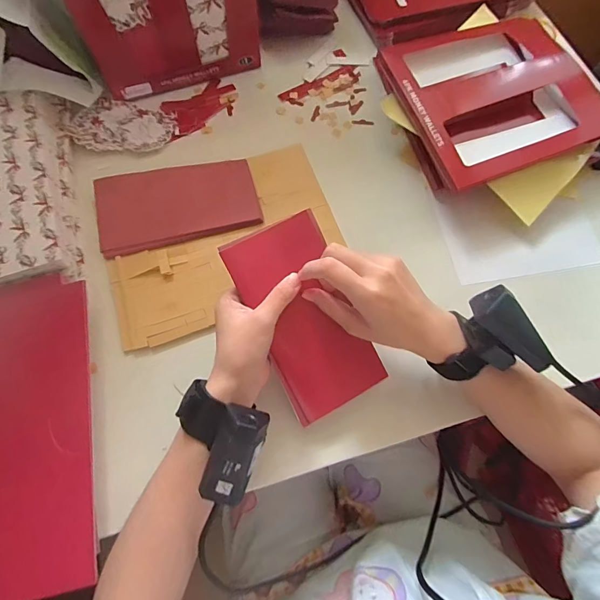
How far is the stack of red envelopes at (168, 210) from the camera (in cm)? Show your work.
Endpoints: (97, 221), (255, 186)
True size ≈ 18.6 cm
Size in the image = √((255 − 97)² + (221 − 186)²) = 162 px
Focal length ≈ 380 px
Depth = focal length × true size / size in the image = 380 × 18.6 / 162 = 43.6 cm
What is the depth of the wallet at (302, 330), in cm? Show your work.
Endpoints: (263, 227), (346, 403)
True size ≈ 17.5 cm
Size in the image = √((346 − 263)² + (403 − 227)²) = 195 px
Depth = focal length × true size / size in the image = 380 × 17.5 / 195 = 34.1 cm
